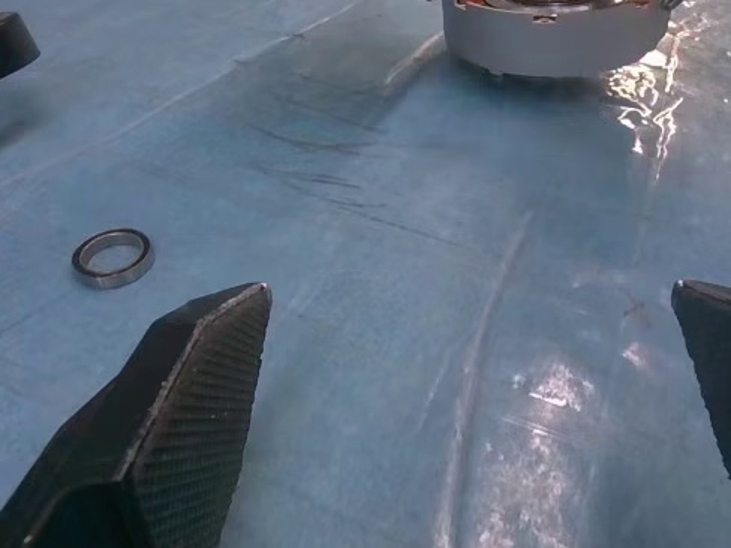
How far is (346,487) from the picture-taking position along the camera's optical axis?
0.376 feet

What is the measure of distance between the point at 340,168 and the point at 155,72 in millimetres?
104

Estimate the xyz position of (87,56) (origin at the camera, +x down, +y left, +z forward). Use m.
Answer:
(-0.093, 0.118, 0.254)

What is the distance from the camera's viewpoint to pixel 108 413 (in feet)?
0.218

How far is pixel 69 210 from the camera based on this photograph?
0.178 m

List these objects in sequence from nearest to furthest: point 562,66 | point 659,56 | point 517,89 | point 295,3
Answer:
point 562,66 → point 517,89 → point 659,56 → point 295,3

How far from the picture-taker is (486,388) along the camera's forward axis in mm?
131

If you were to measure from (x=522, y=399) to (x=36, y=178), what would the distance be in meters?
0.161

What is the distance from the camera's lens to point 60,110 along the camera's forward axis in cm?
22.1

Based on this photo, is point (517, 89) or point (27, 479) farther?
point (517, 89)

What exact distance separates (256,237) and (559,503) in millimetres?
103

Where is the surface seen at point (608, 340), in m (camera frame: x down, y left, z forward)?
(0.016, -0.059, 0.139)

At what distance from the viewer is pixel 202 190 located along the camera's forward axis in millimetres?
184

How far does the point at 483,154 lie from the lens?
0.650 feet

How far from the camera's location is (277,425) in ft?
0.408

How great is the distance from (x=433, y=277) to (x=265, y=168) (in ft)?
0.235

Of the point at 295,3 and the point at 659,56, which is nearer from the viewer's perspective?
the point at 659,56

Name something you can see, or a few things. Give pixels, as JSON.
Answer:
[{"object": "small metal ring", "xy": [111, 258]}]
